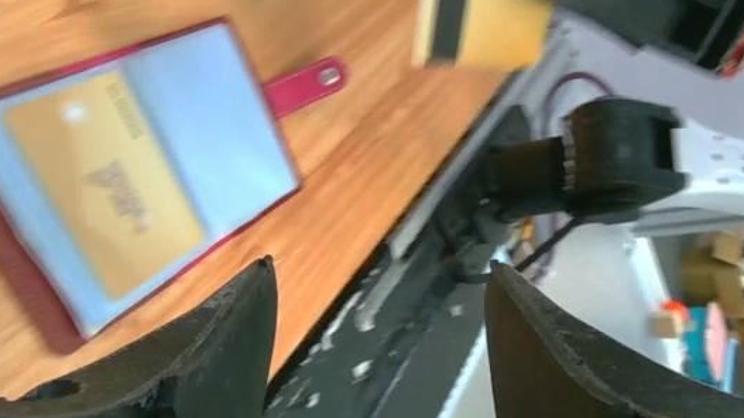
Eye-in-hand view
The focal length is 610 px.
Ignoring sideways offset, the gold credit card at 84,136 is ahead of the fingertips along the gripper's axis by 0.098 meters.
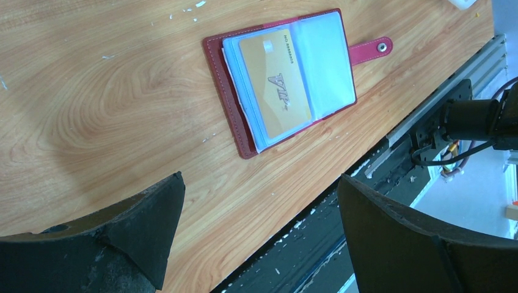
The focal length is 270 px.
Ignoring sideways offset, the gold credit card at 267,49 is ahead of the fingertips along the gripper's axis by 0.127 meters.
